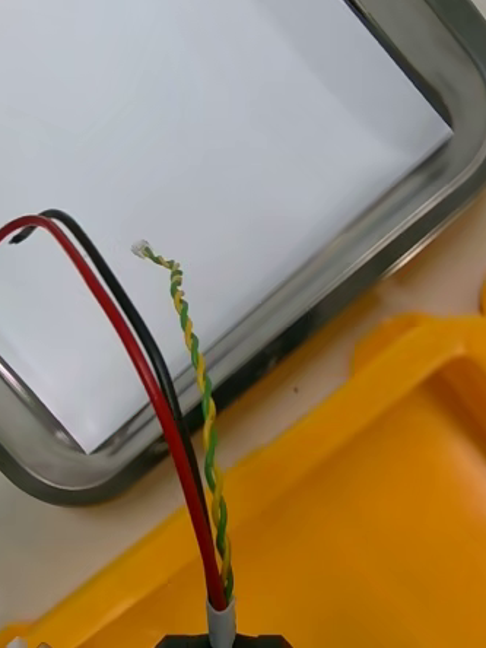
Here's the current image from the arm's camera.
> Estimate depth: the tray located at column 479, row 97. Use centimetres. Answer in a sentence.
In this image, the depth of the tray located at column 479, row 97 is roughly 22.1 cm.
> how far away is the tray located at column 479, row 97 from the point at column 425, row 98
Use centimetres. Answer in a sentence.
The point at column 425, row 98 and the tray located at column 479, row 97 are 2.6 cm apart.
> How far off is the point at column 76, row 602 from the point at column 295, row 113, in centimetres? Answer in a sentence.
The point at column 295, row 113 and the point at column 76, row 602 sit about 21.4 cm from each other.
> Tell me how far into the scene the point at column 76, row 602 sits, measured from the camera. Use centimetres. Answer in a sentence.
The depth of the point at column 76, row 602 is 20.8 cm.
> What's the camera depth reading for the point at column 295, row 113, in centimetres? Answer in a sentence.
From the lens, the point at column 295, row 113 is about 24.6 cm away.
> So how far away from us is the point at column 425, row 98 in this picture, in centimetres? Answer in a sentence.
The point at column 425, row 98 appears at a camera distance of 24.2 cm.
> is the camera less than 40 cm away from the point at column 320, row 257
Yes.
